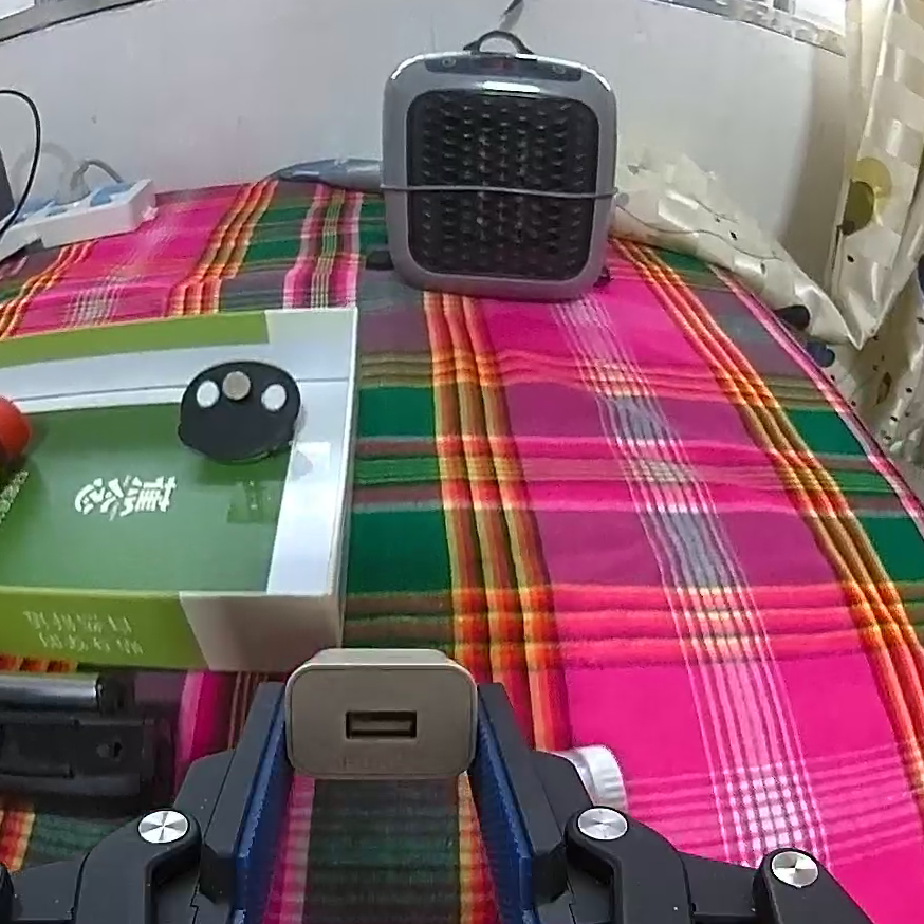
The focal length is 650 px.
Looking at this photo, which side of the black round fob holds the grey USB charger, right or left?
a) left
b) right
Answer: b) right
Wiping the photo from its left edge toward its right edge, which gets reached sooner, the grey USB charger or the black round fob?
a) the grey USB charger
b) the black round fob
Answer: b) the black round fob
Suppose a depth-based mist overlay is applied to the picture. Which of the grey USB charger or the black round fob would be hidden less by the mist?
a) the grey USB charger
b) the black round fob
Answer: a) the grey USB charger
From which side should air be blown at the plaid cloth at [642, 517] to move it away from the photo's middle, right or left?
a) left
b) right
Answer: a) left
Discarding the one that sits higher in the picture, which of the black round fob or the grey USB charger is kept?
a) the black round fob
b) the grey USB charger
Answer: b) the grey USB charger
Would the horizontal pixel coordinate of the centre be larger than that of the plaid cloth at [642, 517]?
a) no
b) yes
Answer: a) no
